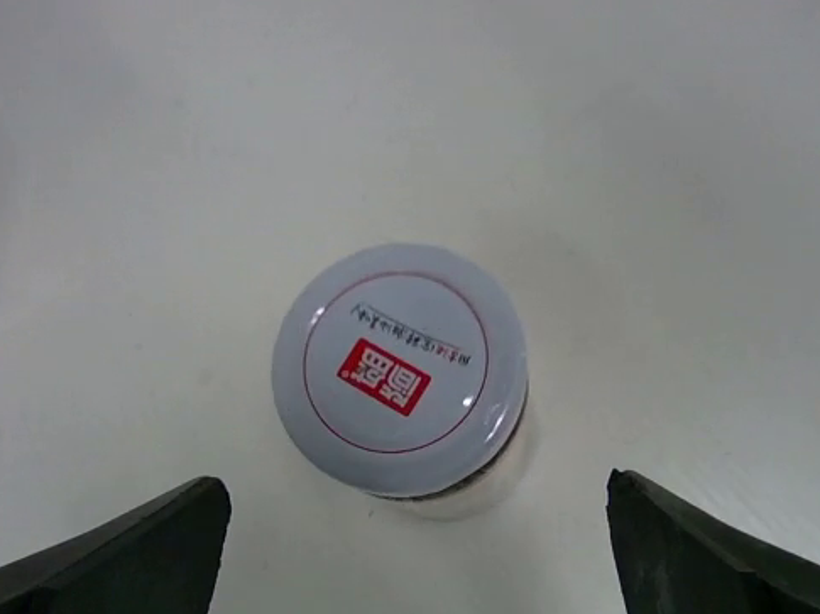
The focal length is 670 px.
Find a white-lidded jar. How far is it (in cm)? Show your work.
Position in the image: (399, 350)
Endpoints: (401, 244), (401, 503)
Apparent size = 503 - 244 = 259 px
Real size ≈ 6.7 cm
Depth = focal length × real size / apparent size = 670 × 6.7 / 259 = 17.3 cm
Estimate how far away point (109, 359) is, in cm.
28.3
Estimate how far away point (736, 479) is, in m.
0.238
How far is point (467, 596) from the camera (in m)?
0.240
